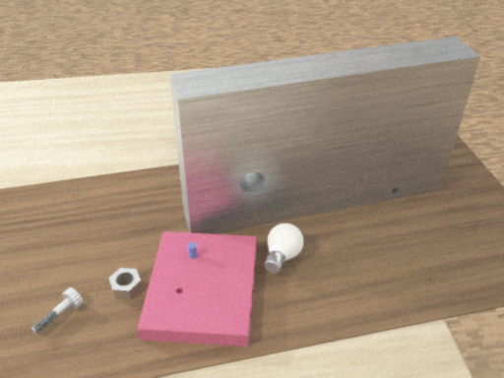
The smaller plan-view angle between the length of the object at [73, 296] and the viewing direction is 36°.
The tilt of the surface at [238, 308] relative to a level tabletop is 0°.
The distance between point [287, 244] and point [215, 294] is 2.5 inches.
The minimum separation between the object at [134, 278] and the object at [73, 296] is 0.8 inches.
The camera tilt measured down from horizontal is 41°.
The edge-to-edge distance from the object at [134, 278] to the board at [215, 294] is 0.3 inches.
